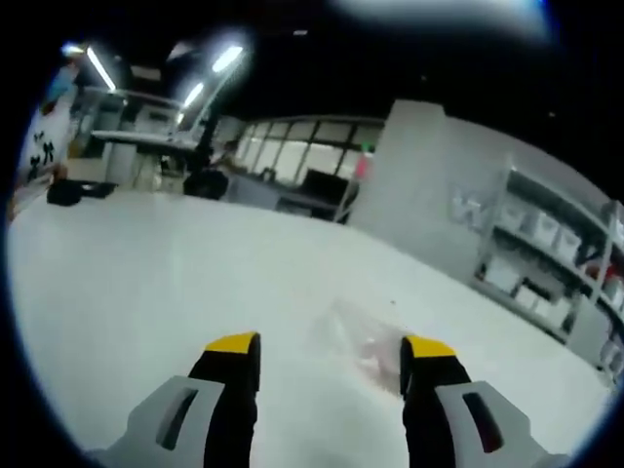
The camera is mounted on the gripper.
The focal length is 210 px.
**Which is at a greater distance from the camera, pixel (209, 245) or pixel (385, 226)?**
Pixel (385, 226).

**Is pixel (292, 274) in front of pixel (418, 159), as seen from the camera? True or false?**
True.

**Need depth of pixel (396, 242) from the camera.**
2.38 m.

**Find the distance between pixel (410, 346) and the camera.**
0.09 m.

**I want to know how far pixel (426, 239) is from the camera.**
2.15 m.

